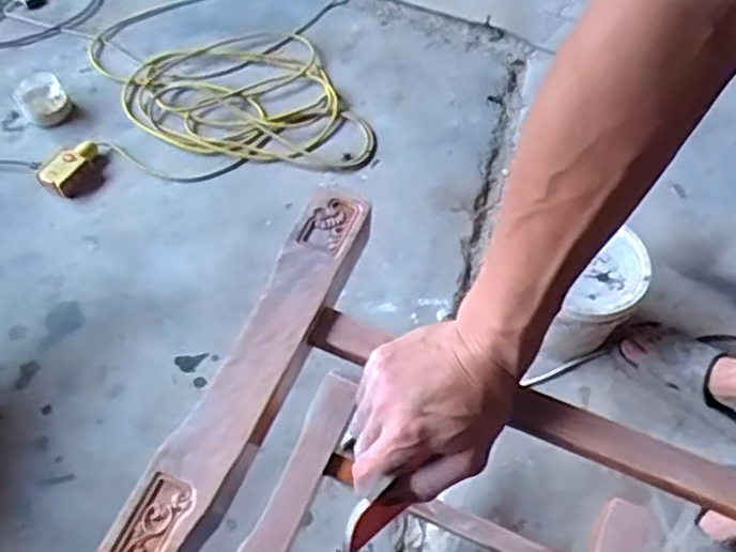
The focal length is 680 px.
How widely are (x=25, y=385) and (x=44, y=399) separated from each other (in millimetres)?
39

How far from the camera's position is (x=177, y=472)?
1.412 ft

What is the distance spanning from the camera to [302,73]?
144.9cm

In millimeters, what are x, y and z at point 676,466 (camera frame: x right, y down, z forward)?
(205, 127, 453)

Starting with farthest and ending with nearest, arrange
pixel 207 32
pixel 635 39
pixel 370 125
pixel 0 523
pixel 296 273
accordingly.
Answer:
1. pixel 207 32
2. pixel 370 125
3. pixel 0 523
4. pixel 296 273
5. pixel 635 39

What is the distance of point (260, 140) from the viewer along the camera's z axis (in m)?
1.338

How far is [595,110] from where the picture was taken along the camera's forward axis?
333mm

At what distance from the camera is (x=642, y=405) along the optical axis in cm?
105.2

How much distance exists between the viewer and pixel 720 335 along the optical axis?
112.6cm

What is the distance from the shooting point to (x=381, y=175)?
4.235 feet

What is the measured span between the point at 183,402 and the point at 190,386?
2.8cm

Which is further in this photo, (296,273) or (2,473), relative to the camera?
(2,473)

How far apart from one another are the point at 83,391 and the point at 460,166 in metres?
0.773

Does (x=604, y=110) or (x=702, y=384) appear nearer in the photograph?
(x=604, y=110)

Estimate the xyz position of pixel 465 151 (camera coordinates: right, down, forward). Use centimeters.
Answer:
(19.0, -24.2, 132.7)

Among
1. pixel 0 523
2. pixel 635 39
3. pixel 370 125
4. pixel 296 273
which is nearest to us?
pixel 635 39

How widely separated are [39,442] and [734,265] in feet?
3.809

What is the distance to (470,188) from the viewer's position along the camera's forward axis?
1281 mm

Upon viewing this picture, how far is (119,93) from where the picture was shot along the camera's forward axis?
1.474m

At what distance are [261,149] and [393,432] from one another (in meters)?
0.992

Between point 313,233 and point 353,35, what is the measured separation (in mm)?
1115

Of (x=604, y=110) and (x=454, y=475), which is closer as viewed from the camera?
(x=604, y=110)

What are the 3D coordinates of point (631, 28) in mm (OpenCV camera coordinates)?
(120, -112, 310)
